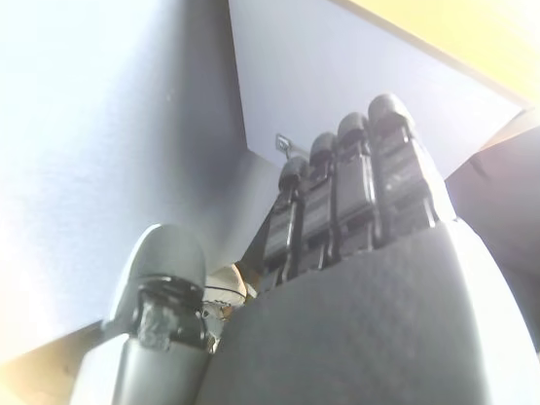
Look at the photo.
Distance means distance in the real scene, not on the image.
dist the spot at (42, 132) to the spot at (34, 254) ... 0.110 m
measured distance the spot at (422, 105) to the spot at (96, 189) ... 0.277 m
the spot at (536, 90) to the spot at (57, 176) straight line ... 0.326 m
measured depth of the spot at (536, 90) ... 0.174 m
